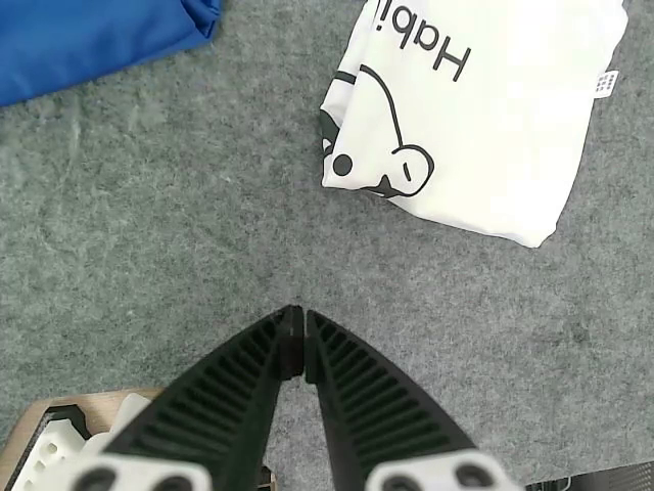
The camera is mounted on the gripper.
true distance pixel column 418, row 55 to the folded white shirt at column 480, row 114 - 0.04 m
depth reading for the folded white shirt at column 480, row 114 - 0.25 m
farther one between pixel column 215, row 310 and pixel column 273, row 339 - pixel column 215, row 310
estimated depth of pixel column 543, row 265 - 0.30 m
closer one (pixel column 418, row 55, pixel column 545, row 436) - pixel column 418, row 55
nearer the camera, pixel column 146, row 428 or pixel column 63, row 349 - pixel column 146, row 428
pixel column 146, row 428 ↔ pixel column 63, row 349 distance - 0.19 m
